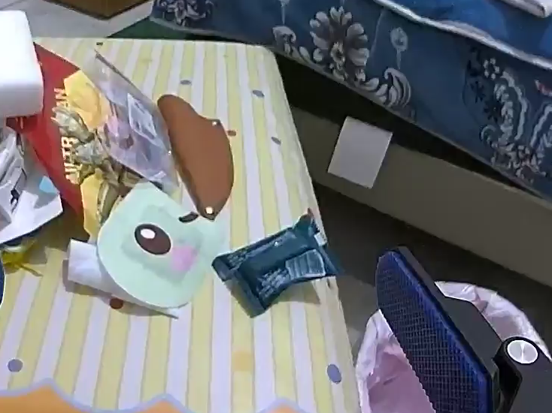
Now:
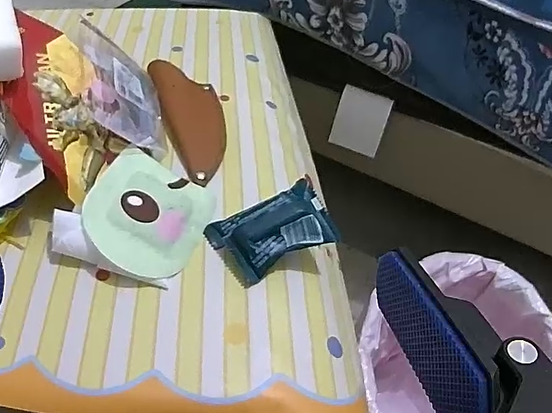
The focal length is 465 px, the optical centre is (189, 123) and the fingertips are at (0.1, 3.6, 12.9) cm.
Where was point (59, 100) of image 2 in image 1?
[76, 135]
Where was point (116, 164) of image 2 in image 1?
[129, 198]
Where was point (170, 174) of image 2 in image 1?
[180, 208]
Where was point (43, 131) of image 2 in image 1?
[61, 165]
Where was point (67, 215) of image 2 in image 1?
[82, 246]
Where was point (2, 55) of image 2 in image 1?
[24, 91]
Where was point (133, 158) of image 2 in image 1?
[146, 192]
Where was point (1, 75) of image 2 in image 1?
[22, 110]
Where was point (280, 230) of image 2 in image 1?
[285, 264]
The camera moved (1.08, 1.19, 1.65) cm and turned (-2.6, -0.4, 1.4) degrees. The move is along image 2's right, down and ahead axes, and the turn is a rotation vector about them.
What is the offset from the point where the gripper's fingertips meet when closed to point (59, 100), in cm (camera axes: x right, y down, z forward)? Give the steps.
Same point in image 1: (76, 135)
Lens distortion: small
Corrected for the turn = (76, 135) rotated by (2.6, 0.4, -1.4) degrees = (80, 117)
Parallax in x = 80 - 59 = 21 px
Pixels from centre = 80 - 189 = -109 px
Depth = (focal length * move right - pixels from centre * move ahead) / parallax = (465 * 1.08 - (-109) * 1.65) / 21 = (502.2 - (-179.85)) / 21 = 682.05 / 21 = 32.5 cm
Right of the camera ≈ -9.4 cm
Down from the camera ≈ -1.7 cm
Offset = (right, down, depth) - fingertips = (-9.4, -1.7, 32.5) - (0.1, 3.6, 12.9) = (-9.5, -5.3, 19.6) cm
Between the fingers? no
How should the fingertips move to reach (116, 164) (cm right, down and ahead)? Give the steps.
Same point in image 1: (129, 198)
Lens distortion: small
Corrected for the turn = (129, 198) rotated by (2.6, 0.4, -1.4) degrees = (134, 178)
Parallax in x = 134 - 116 = 18 px
Pixels from centre = 134 - 189 = -55 px
Depth = (focal length * move right - pixels from centre * move ahead) / parallax = (465 * 1.08 - (-55) * 1.65) / 18 = (502.2 - (-90.75)) / 18 = 592.95 / 18 = 32.9 cm
Right of the camera = (x - centre x) * depth / focal length = (116 - 189) * 32.9 / 465 = -5.2 cm
Down from the camera = (y - centre y) * depth / focal length = (164 - 123) * 32.9 / 465 = 2.9 cm
Offset = (right, down, depth) - fingertips = (-5.2, 2.9, 32.9) - (0.1, 3.6, 12.9) = (-5.3, -0.7, 20.0) cm
Between the fingers? no
